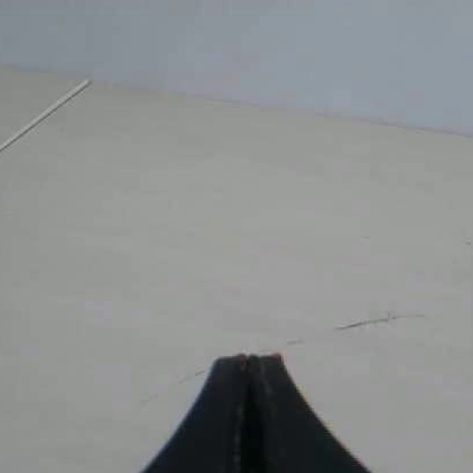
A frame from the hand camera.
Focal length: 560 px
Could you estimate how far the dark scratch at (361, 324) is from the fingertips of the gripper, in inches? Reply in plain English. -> The gap from the gripper tips to the dark scratch at (361, 324) is around 10.9 inches.
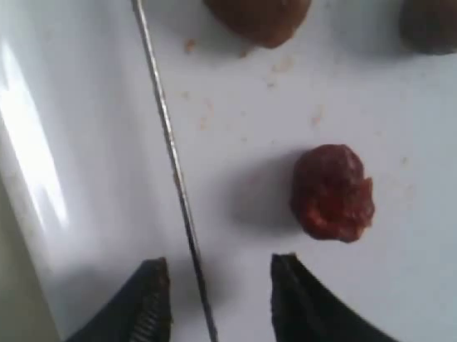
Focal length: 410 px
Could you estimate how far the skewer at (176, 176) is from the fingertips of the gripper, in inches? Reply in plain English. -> The gap from the gripper tips to the skewer at (176, 176) is around 1.4 inches.
